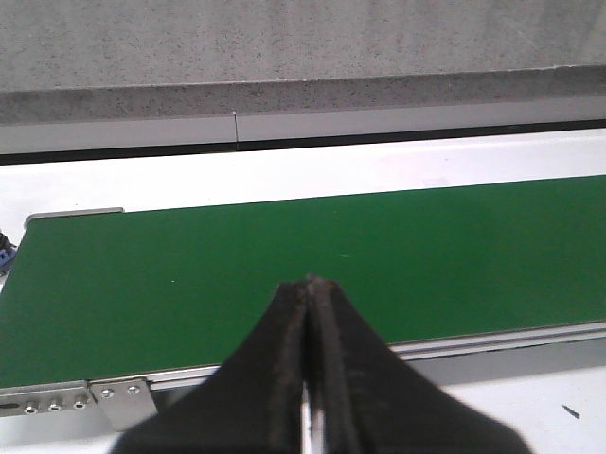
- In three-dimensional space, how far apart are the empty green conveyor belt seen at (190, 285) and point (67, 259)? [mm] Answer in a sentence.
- The Euclidean distance from the empty green conveyor belt seen at (190, 285) to point (67, 259) measures 100 mm.
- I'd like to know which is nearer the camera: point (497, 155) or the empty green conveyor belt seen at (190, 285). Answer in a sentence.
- Of point (497, 155) and the empty green conveyor belt seen at (190, 285), nearest the camera position is the empty green conveyor belt seen at (190, 285).
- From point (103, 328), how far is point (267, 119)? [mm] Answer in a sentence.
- The real-world distance between point (103, 328) and point (267, 119) is approximately 328 mm.
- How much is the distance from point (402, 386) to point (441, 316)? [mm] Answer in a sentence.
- A string stretched from point (402, 386) to point (441, 316) would measure 272 mm.
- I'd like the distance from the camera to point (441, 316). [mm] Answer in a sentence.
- In this image, the depth of point (441, 316) is roughly 327 mm.
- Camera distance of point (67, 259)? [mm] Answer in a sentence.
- Point (67, 259) lies at roughly 358 mm from the camera.
